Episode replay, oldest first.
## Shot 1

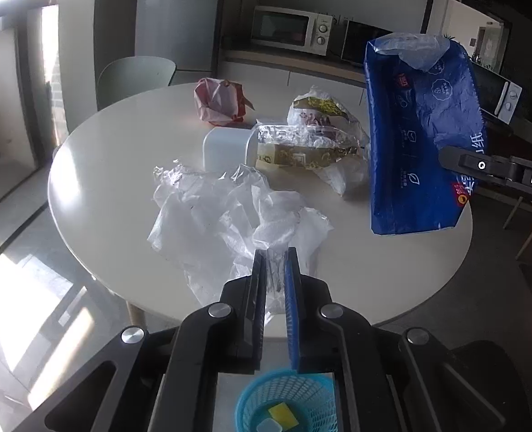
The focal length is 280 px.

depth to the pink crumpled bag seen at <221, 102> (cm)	45.9
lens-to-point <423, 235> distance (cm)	31.2
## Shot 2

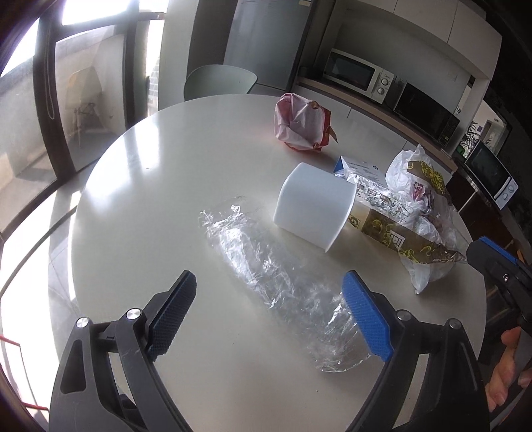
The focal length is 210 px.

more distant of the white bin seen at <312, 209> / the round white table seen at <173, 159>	round white table
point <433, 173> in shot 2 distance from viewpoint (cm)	17.0
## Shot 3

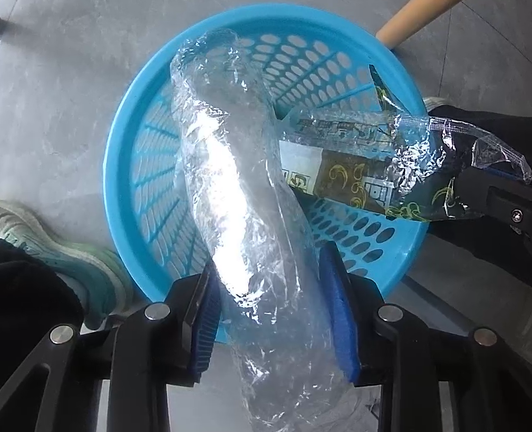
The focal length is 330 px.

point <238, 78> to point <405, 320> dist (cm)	9.5
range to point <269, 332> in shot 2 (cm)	13.1
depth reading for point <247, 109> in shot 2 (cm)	41.1
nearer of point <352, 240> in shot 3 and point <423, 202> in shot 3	point <423, 202> in shot 3
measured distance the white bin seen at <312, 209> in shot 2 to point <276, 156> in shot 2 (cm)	15.5
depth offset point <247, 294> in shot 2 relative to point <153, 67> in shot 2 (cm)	-98.2
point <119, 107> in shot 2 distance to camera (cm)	121.3
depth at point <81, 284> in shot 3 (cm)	36.1
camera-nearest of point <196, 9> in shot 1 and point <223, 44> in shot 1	point <196, 9> in shot 1
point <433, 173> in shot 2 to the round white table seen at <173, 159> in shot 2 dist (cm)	31.7
